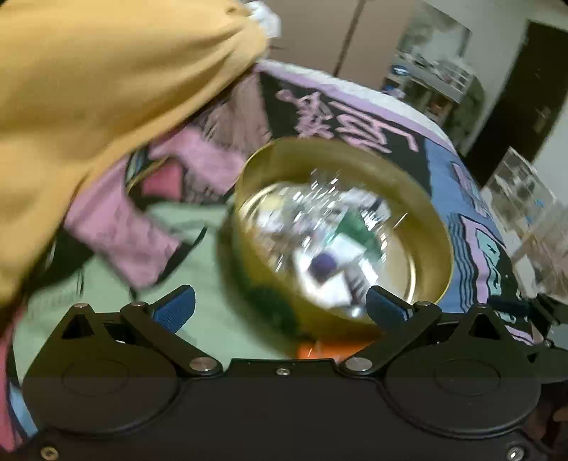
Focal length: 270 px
Q1. I want the one farther from the camera, the spot at (422,23) or the spot at (250,210). Tell me briefly.
A1. Probably the spot at (422,23).

Q2. Depth reading at the spot at (172,223)? No need to be exact. Tell me briefly.
A2. Approximately 29 centimeters.

Q3. Tell me how far into the scene the spot at (174,37) sits, measured from the camera. No need to be exact. Tell me briefly.
A3. Approximately 30 centimeters.

Q4. Is the spot at (277,82) set back farther from the camera than the spot at (352,303)? Answer yes or no.
A4. yes

Q5. Distance from the spot at (250,210) to the spot at (172,223)? No need to be exact. Tell me briefly.
A5. My estimate is 10 centimeters.

